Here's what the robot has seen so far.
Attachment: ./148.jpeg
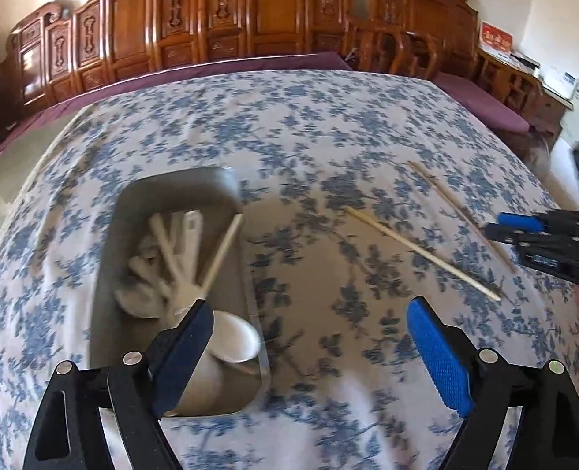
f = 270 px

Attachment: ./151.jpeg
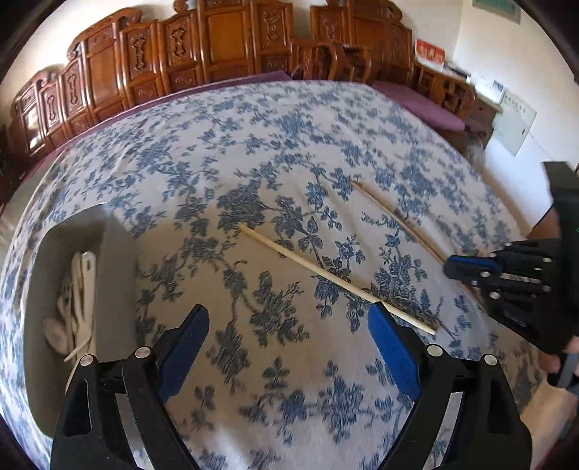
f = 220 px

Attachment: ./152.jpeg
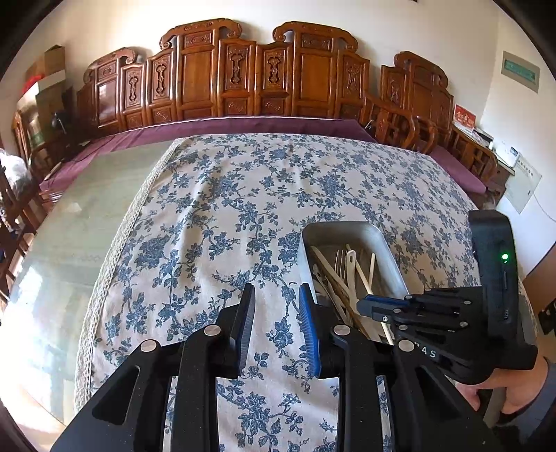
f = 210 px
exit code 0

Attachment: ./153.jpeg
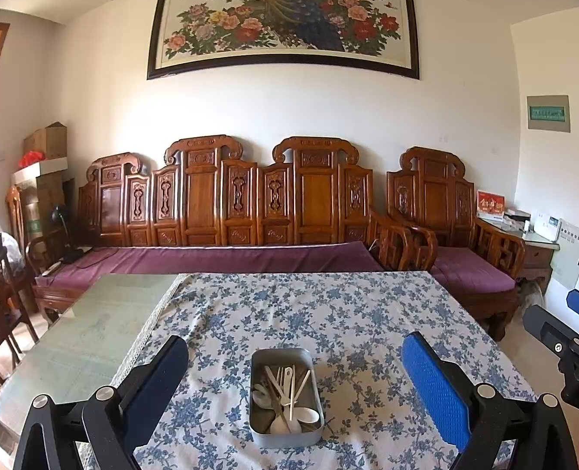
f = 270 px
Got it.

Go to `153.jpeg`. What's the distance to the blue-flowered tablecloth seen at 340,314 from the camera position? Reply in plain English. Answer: That's 734 mm.
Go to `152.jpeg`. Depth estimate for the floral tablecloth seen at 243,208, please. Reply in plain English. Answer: It's roughly 386 mm from the lens.
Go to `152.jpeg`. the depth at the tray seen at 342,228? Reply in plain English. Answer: Looks like 306 mm.
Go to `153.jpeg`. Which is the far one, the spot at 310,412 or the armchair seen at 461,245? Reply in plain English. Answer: The armchair seen at 461,245 is further away.
